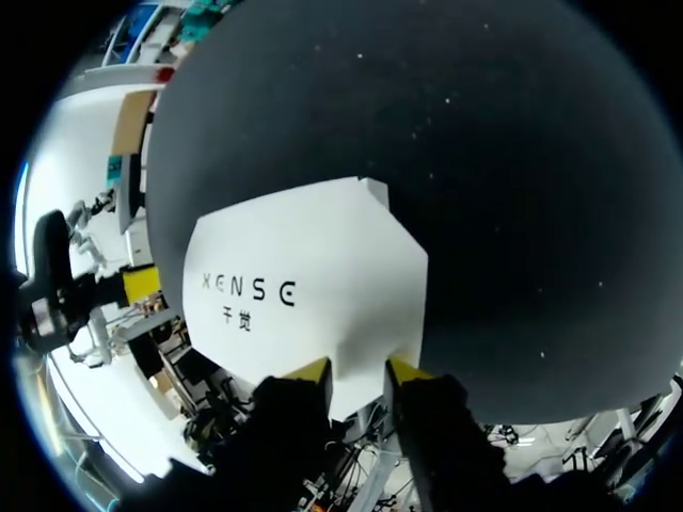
Operator: Say whether pixel (413,228) sits closer to the lens than pixel (379,441) does. True or false?
Robot: true
Operator: How far into the scene is the lid at (320,240), counting from the camera (centimeters)? Roughly is fine.
Robot: around 13 centimetres
Operator: Check whether the distance from the camera to pixel (425,205) is below 10 centimetres. True or false?
Robot: false
Operator: Estimate how far pixel (379,441) lies from the lid at (320,240) in the physical scene. [centimeters] Roughly is fine.
Robot: around 115 centimetres
Operator: At what distance from the camera does pixel (345,149) appear (centimeters)? Roughly is fine.
Robot: around 15 centimetres
